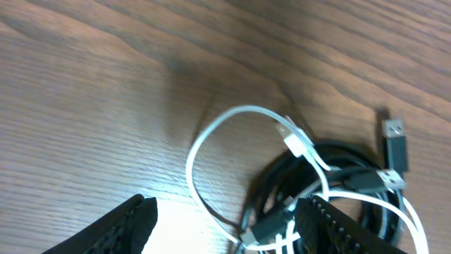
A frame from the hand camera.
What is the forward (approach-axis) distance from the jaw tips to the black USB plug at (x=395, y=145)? That'd be 71 mm.
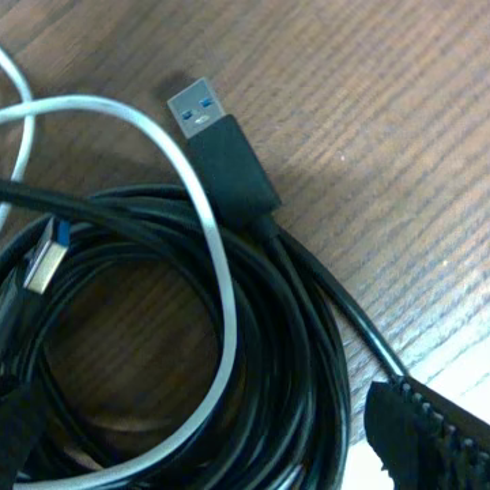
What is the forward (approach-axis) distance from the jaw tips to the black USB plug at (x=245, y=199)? That'd be 36 mm.
